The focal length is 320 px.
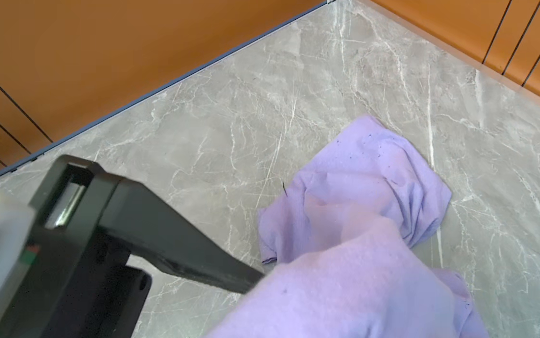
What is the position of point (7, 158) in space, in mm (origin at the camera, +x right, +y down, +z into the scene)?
(-409, -13, 554)

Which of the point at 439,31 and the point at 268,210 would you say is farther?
the point at 439,31

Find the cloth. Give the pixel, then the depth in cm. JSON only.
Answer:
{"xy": [350, 312], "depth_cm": 8.1}

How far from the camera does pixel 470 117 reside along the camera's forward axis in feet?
1.44

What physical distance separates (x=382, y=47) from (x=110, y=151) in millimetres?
459

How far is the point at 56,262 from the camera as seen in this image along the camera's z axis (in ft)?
0.35

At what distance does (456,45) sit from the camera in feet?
1.83

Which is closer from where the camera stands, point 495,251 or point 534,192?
point 495,251

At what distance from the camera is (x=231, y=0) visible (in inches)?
24.05

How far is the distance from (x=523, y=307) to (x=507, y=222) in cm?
9.1

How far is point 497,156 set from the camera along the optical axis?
0.40 m

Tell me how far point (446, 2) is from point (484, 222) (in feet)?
1.24

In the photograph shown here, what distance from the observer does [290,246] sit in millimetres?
362

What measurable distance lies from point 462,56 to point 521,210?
27.5cm

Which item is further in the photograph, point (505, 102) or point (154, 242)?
point (505, 102)

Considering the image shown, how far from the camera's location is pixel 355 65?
1.756ft

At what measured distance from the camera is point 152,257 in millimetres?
127

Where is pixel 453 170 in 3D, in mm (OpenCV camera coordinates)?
(236, 2, 393)
